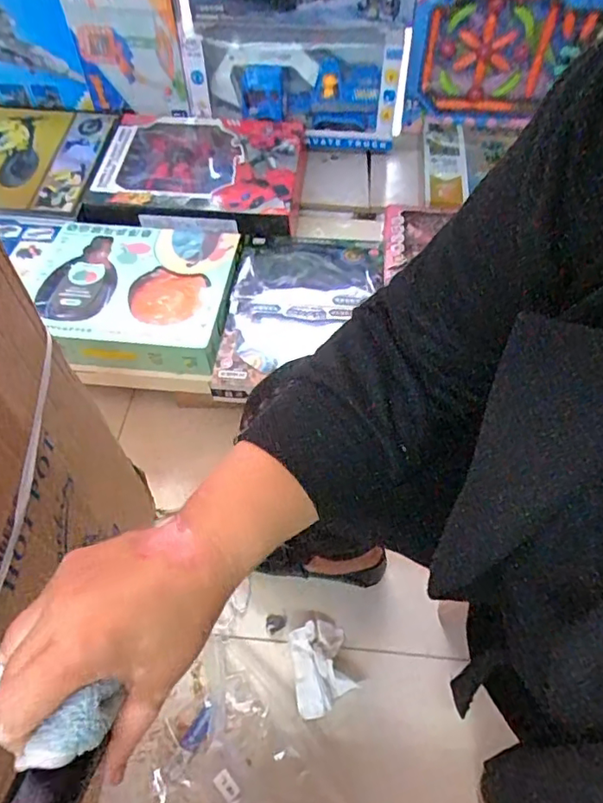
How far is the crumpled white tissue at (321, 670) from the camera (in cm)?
76.5
